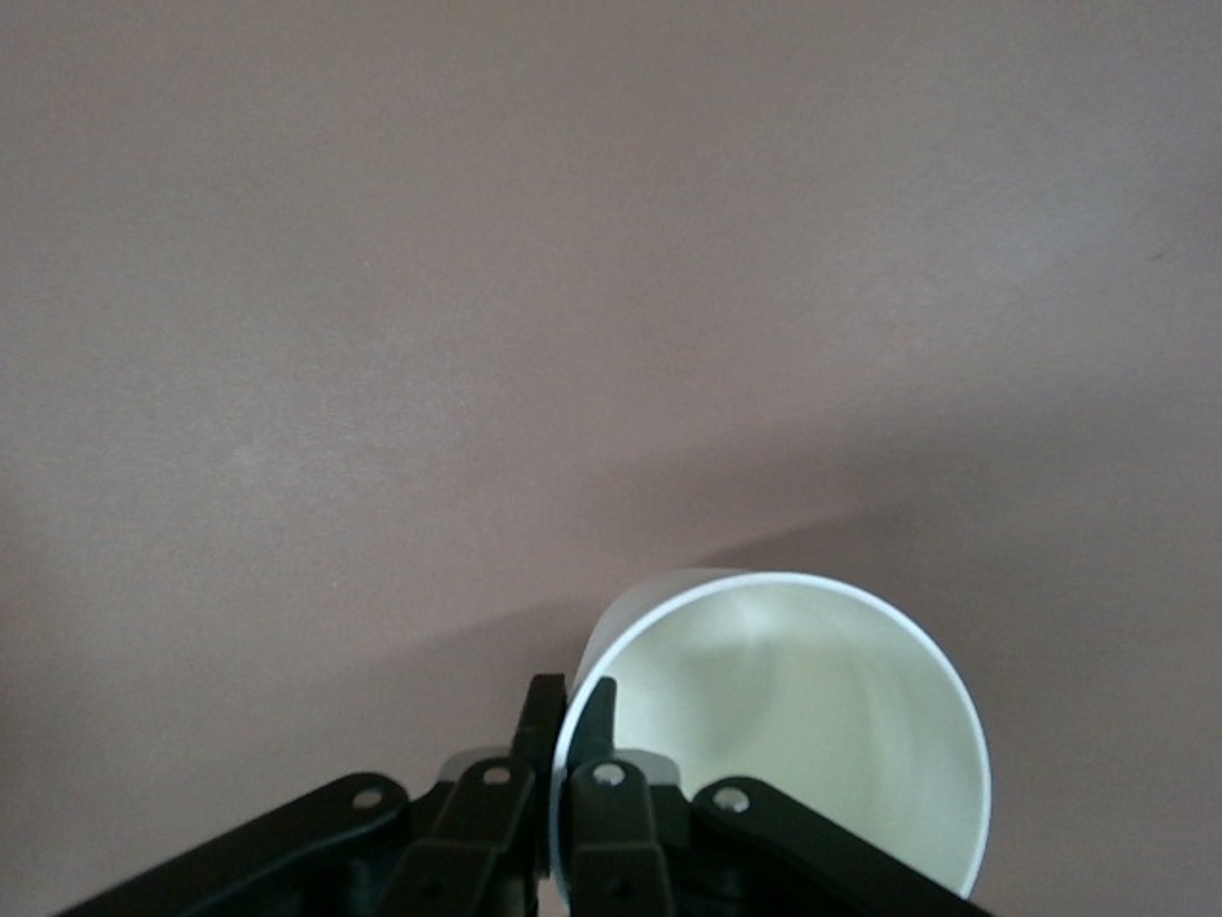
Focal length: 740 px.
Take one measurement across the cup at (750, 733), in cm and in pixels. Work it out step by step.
Actual span ≈ 8.2 cm
Edge pixels: (561, 735), (983, 731)
Apparent span = √((983 - 561)² + (735 - 731)²) = 422 px
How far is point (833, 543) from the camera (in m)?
0.27
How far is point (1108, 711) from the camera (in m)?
0.27
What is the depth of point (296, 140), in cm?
26.1
